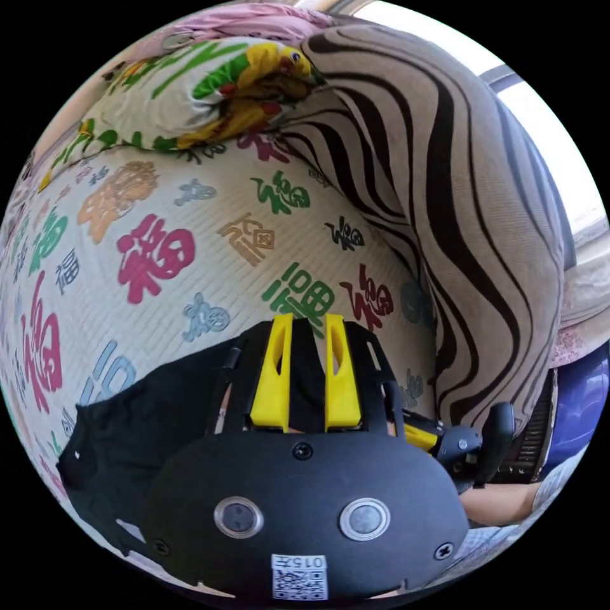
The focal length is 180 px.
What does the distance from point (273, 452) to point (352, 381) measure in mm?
45

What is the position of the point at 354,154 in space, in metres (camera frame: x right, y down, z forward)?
(0.095, -0.314, 0.270)

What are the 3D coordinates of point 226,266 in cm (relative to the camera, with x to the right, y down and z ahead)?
(-11.0, -6.0, 22.6)

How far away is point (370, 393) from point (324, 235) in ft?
0.982

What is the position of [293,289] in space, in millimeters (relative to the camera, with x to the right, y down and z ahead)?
(-19, -31, 261)

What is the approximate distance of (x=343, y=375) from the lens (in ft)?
0.255

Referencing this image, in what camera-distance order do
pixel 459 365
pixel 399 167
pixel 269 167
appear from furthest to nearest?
pixel 269 167
pixel 459 365
pixel 399 167

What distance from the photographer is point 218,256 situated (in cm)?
22.4

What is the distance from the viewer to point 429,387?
334mm

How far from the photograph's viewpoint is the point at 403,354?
1.064 feet

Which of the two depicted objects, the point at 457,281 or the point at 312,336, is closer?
the point at 457,281

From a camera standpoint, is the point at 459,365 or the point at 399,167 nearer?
the point at 399,167

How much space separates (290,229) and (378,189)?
203mm

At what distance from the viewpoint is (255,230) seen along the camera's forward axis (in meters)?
0.256

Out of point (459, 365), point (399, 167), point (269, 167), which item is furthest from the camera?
point (269, 167)

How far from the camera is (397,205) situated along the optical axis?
0.297 m

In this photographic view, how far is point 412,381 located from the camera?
0.318 meters

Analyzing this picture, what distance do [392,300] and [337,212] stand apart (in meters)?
0.219

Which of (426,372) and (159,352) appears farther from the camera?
(426,372)

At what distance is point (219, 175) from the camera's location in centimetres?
25.2

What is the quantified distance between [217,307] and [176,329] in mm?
58

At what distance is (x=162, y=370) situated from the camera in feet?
0.539

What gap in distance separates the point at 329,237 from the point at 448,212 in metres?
0.211
